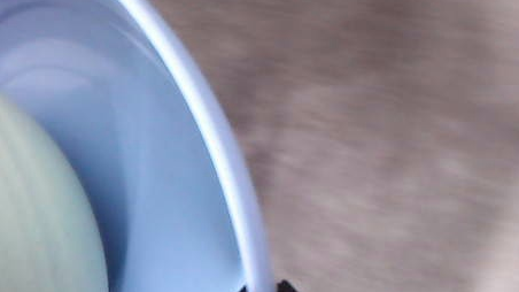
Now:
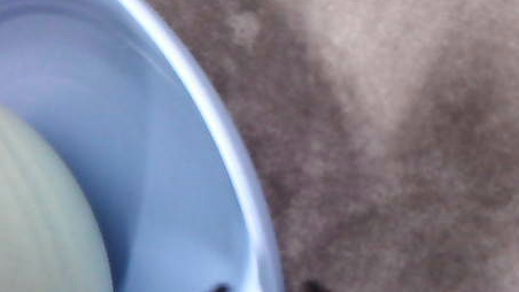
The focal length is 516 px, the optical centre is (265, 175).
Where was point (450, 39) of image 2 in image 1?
[256, 65]
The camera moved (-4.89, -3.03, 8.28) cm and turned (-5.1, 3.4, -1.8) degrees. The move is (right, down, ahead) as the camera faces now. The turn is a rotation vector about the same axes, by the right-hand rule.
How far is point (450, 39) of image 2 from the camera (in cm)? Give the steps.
Match in image 1: (256, 65)
Lens distortion: small
Without the rotation = (256, 65) rotated by (5.1, -3.4, 1.8) degrees = (229, 15)
Shift in x = 229 − 450 = -221 px
Pixels from centre = 229 − 265 = -36 px
Depth = (focal length × move right − pixels from centre × move ahead) ÷ shift = (516 × (-4.89) − (-36) × 8.28) ÷ (-221) = (-2523.24 − (-298.08)) ÷ (-221) = -2225.16 ÷ (-221) = 10.1 cm
